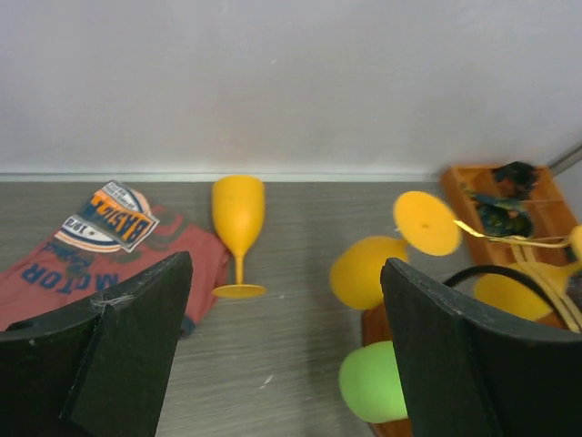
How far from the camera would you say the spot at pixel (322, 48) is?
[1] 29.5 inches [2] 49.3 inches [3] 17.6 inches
[3]

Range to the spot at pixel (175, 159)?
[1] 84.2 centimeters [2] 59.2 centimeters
[2]

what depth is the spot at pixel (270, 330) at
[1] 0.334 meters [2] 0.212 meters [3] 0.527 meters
[3]

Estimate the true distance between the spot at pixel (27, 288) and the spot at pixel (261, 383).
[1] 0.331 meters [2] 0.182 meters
[1]

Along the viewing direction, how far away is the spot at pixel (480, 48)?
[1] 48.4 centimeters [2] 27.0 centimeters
[1]

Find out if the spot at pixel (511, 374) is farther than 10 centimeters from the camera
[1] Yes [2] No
[2]

